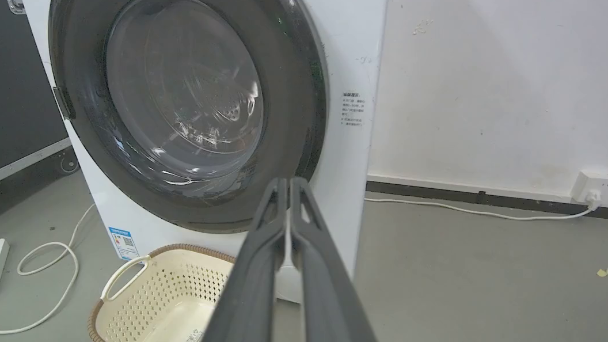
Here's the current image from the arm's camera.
Measured from the camera, the closer of the surface at column 548, row 238 and the surface at column 59, row 279 is the surface at column 59, row 279.
The distance from the surface at column 595, row 97 to the surface at column 59, row 279 is 155.7 centimeters.
Looking through the camera, the surface at column 595, row 240 is about 84.3 centimeters away.
Measured from the camera, the farther of the surface at column 33, row 306 and the surface at column 595, row 97 is the surface at column 595, row 97.
The surface at column 422, row 258 sits 79.4 centimeters from the camera.
The distance from the camera to the surface at column 520, row 117 is 86.1 centimeters.
